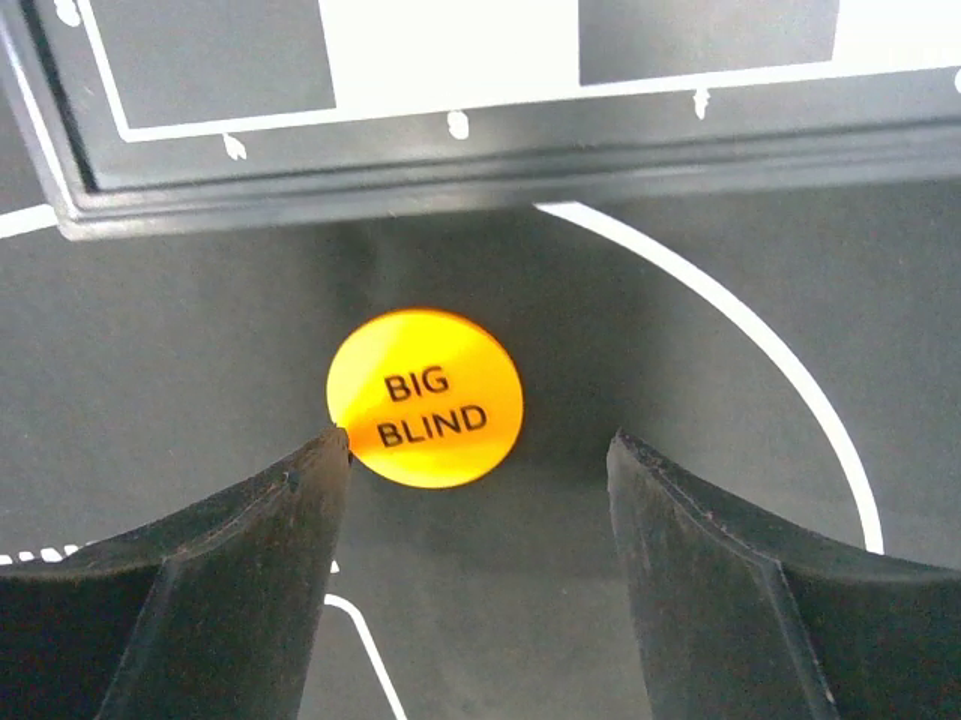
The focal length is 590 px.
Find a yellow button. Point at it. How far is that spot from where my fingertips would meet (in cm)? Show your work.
Where the fingertips would meet: at (475, 444), depth ≈ 14.9 cm
Yellow button: at (425, 396), depth ≈ 14.6 cm
Ahead = object depth − fingertip depth = 14.6 − 14.9 = -0.3 cm
Right of the fingertips ≈ -1.2 cm
Down from the fingertips ≈ -1.2 cm
Total distance = √(ahead² + right² + down²) = √((-0.3)² + (-1.2)² + (-1.2)²) = 1.7 cm
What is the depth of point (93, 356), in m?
0.153
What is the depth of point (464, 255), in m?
0.134
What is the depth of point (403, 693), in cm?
19.9
